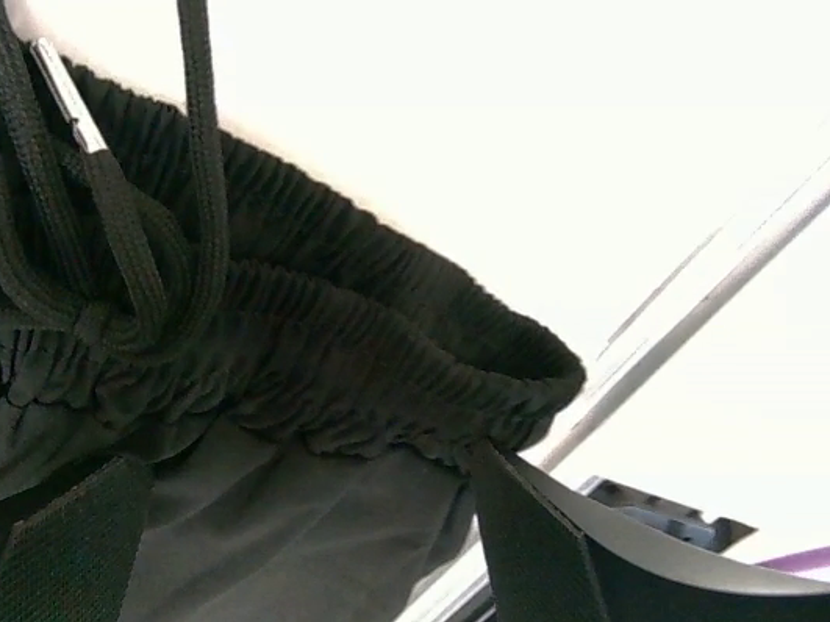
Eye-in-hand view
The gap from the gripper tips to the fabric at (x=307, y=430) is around 0.5 inches.
